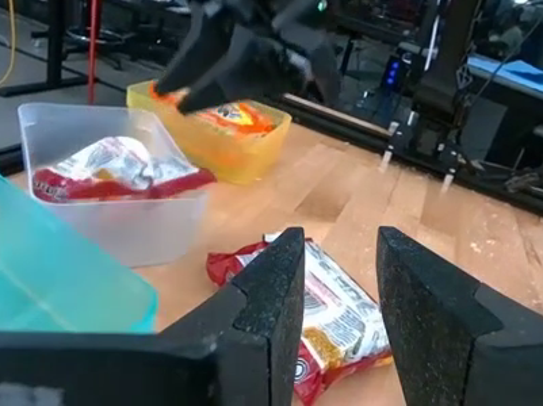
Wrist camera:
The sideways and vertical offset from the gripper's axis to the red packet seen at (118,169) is 15.3 centimeters left and 6.5 centimeters down.
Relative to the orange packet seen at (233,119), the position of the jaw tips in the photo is lower.
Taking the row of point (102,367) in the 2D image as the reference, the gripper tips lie above it.
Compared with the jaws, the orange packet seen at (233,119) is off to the left.
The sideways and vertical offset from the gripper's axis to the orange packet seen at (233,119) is 8.6 centimeters left and 6.7 centimeters down.
